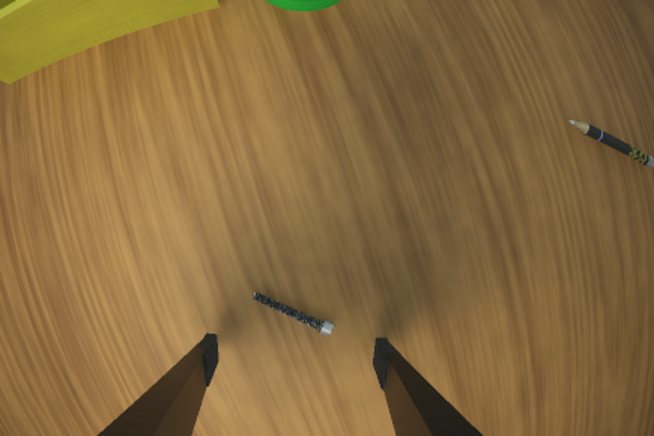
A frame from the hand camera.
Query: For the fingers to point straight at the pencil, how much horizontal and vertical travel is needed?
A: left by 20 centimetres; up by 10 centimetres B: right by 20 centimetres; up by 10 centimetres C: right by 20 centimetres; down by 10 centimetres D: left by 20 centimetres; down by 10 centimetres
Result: B
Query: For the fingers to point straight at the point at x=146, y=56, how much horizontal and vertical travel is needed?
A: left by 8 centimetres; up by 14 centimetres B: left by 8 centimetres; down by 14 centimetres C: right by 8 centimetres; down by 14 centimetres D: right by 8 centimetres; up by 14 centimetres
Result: A
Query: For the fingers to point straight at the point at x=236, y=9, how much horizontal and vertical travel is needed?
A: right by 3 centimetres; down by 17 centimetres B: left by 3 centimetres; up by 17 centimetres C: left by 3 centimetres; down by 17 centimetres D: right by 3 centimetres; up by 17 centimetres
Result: B
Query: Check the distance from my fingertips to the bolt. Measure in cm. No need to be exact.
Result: 2 centimetres
